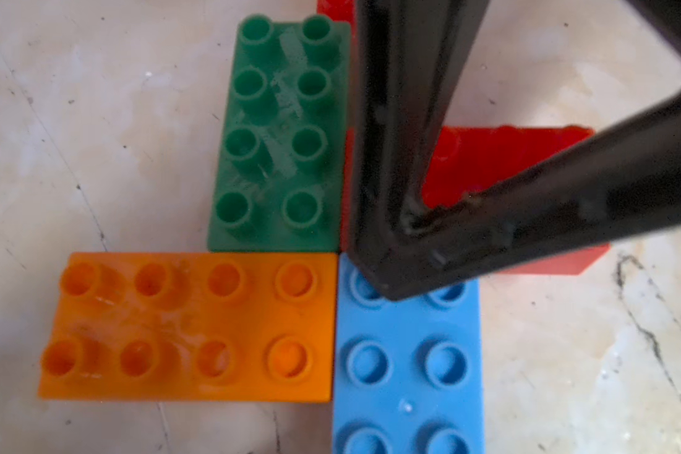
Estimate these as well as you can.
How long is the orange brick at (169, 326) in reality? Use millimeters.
60
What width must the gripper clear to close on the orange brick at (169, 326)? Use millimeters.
30
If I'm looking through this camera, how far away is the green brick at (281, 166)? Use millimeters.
100
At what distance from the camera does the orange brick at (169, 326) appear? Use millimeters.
90
